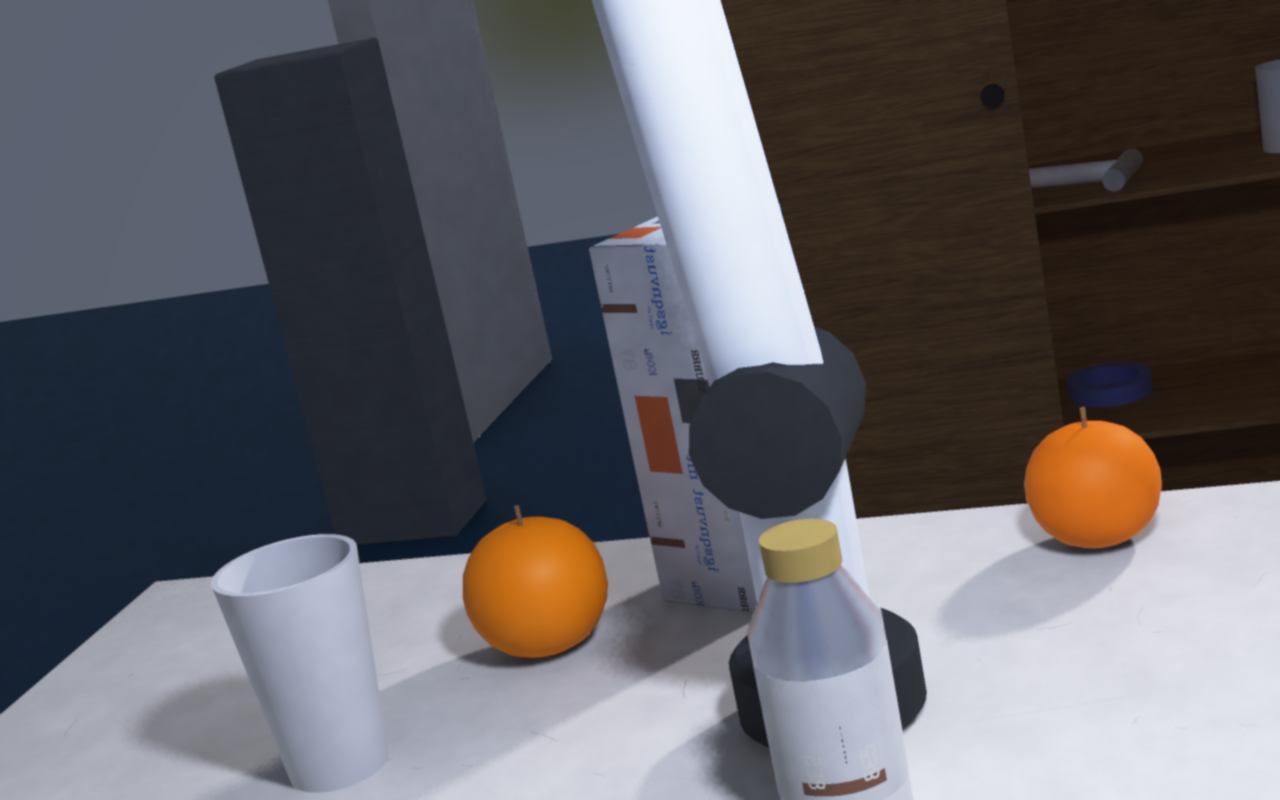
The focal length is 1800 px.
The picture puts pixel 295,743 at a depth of 81.0 centimetres.
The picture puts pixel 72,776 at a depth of 88.7 centimetres.
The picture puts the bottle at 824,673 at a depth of 66.9 centimetres.
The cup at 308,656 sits 79.2 centimetres from the camera.
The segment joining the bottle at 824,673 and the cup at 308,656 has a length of 24.8 centimetres.
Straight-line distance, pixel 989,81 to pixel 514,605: 139.2 centimetres.
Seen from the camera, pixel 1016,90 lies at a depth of 209.7 centimetres.
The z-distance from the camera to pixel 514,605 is 87.7 centimetres.
